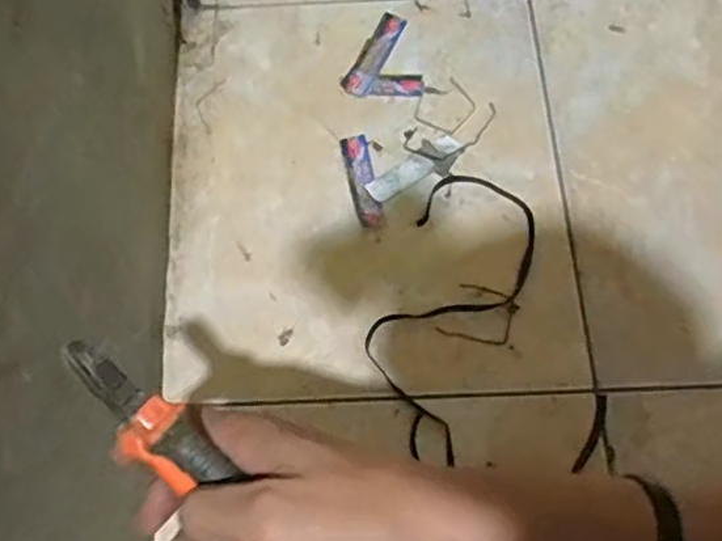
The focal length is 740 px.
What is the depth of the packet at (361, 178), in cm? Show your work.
Opposite edges: (352, 136), (372, 228)
Physical span ≈ 8.4 cm
Span in pixels = √((372 − 352)² + (228 − 136)²) = 94 px
Distance from the camera = focal length × physical span ÷ span in pixels = 740 × 8.4 ÷ 94 = 66.1 cm
